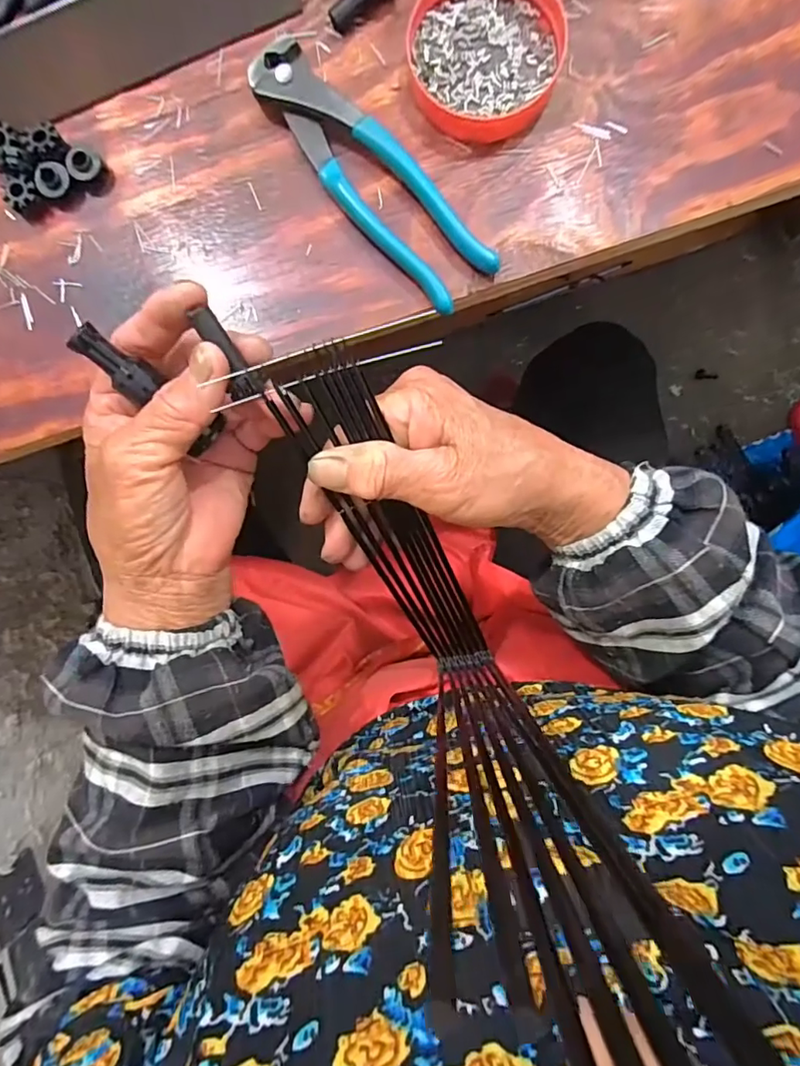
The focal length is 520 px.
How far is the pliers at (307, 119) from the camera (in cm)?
27.7
